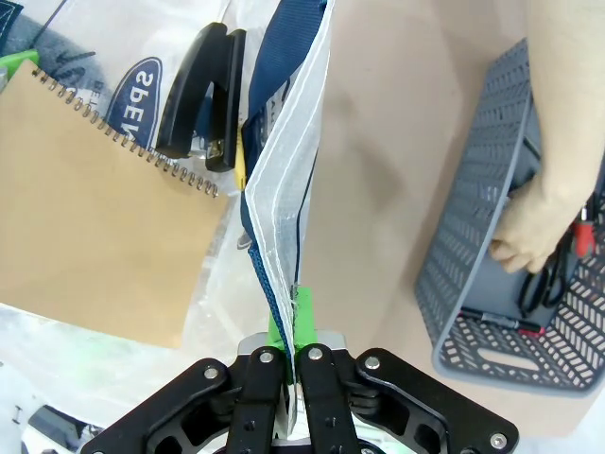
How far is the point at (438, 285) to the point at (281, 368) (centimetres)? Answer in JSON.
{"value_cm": 22.3}
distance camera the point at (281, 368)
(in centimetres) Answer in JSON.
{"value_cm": 10.2}
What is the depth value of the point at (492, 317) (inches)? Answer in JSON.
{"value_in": 13.9}
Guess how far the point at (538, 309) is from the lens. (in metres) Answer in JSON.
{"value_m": 0.352}
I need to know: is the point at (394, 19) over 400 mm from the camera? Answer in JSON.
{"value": false}
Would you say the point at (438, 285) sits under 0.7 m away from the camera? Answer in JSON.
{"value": true}
